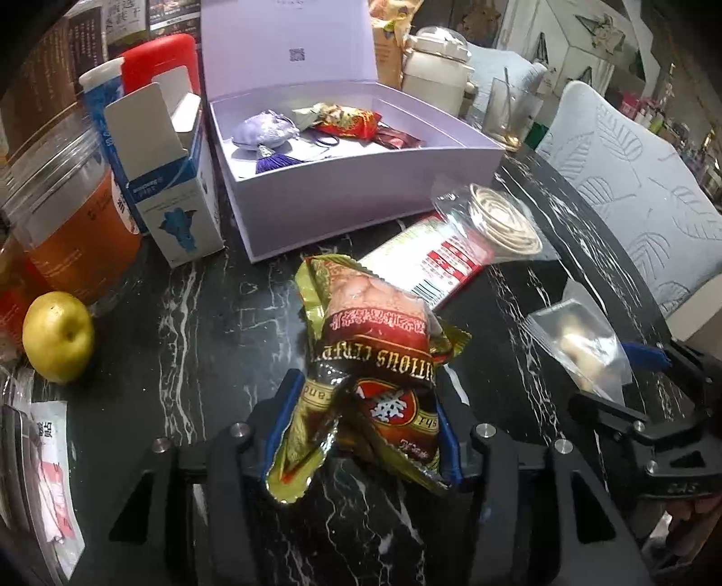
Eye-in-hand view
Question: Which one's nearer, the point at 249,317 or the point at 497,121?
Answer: the point at 249,317

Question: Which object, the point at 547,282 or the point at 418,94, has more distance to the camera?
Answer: the point at 418,94

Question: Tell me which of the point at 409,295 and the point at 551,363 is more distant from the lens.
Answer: the point at 551,363

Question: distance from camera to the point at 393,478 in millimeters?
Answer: 105 mm

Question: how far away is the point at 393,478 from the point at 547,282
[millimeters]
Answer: 183 mm

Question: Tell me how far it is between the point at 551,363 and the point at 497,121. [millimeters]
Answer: 373 mm

